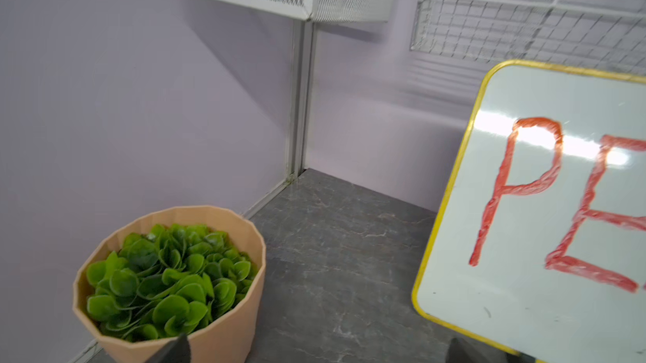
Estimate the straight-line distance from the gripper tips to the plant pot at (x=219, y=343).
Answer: 12.7 cm
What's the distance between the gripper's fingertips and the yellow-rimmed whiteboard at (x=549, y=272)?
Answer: 31.4 cm
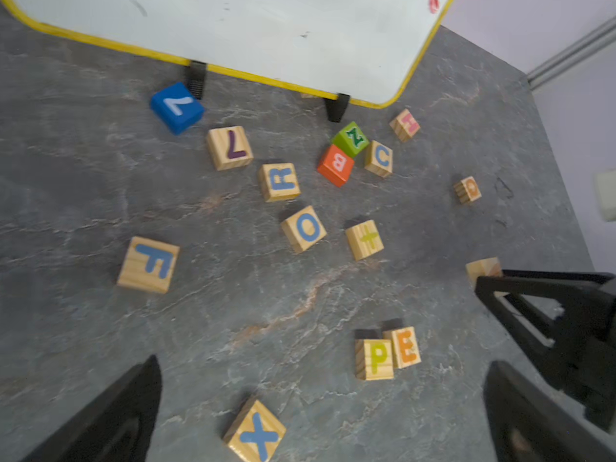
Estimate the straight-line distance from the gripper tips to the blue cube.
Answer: 23.7 cm
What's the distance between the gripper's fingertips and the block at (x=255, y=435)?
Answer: 16.7 cm
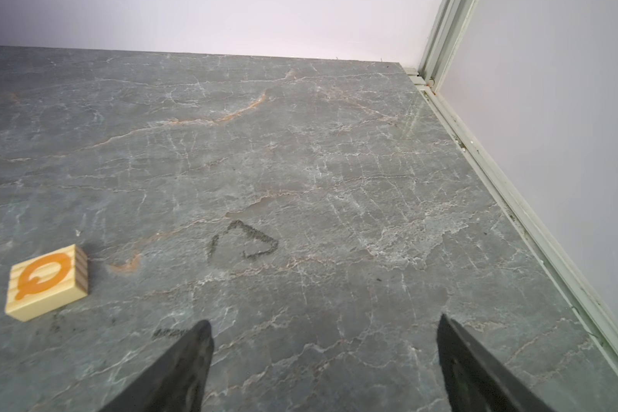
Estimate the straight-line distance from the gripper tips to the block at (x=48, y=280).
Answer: 16.8 cm
